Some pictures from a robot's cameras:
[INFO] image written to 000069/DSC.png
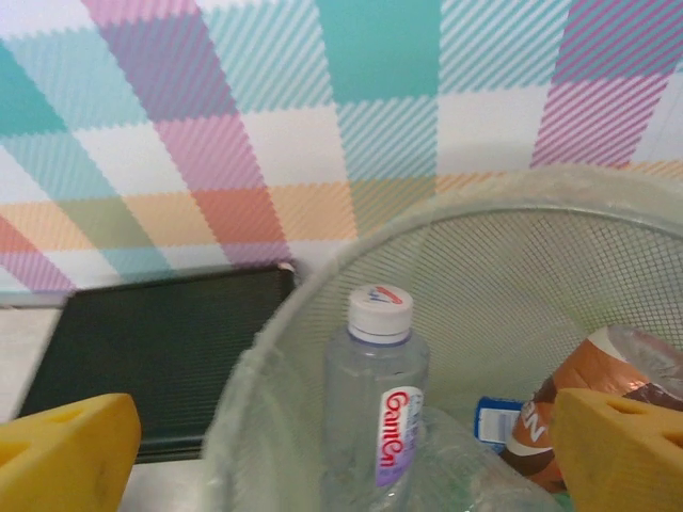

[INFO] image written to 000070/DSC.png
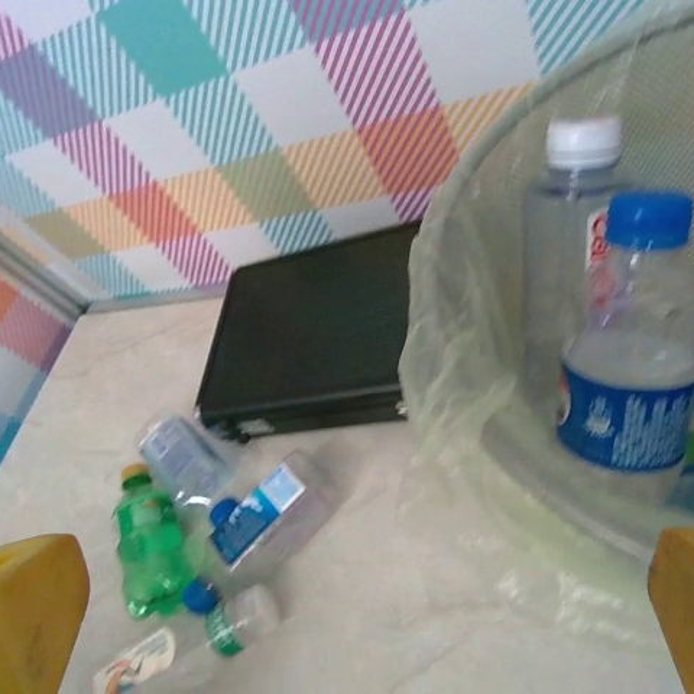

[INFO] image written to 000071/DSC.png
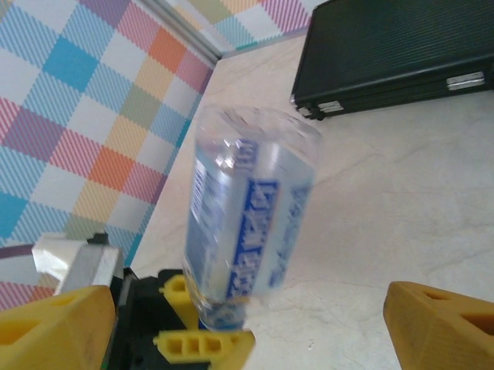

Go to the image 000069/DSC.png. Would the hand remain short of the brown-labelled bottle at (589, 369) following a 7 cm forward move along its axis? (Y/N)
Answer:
Y
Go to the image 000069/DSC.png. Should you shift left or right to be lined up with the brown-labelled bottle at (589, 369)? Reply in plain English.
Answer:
Right, I think.
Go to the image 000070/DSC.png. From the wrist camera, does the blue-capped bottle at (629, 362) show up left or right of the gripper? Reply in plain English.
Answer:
The blue-capped bottle at (629, 362)? right.
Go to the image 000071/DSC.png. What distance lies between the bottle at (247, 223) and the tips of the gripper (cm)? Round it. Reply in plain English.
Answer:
That's about 6 cm.
